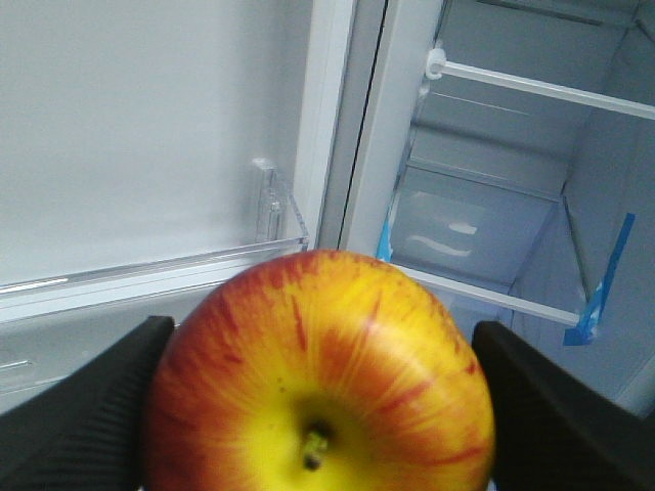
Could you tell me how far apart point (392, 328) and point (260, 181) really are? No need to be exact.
28 centimeters
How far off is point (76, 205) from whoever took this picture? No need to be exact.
33 centimeters
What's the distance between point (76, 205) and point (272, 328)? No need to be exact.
29 centimeters
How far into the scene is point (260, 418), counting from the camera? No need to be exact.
9 centimeters
